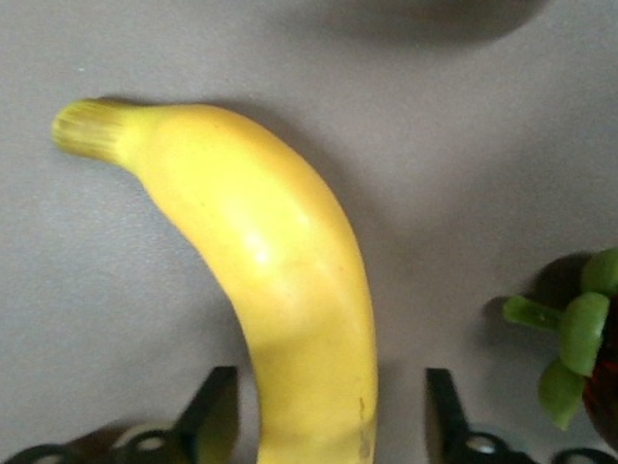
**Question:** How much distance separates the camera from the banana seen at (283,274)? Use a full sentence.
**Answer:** The banana seen at (283,274) has a depth from the camera of 13.9 cm.

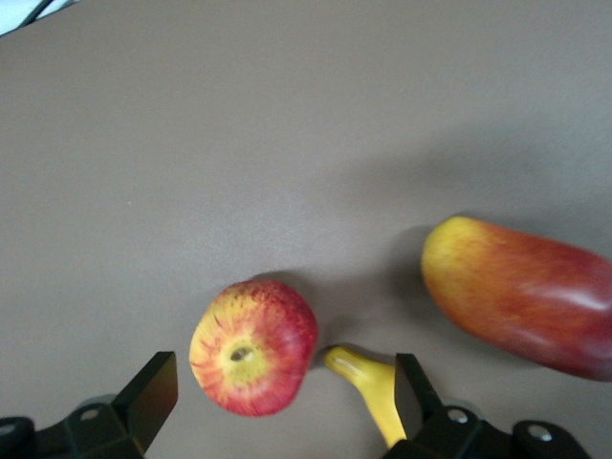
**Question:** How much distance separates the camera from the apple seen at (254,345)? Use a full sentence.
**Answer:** The apple seen at (254,345) has a depth from the camera of 19.1 cm.

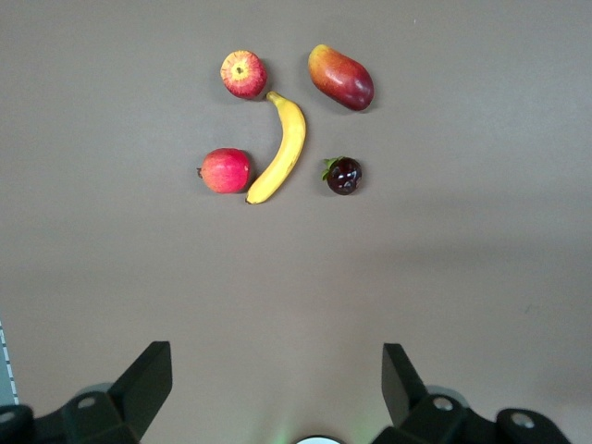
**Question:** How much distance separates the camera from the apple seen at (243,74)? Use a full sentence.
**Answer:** The apple seen at (243,74) has a depth from the camera of 54.7 cm.

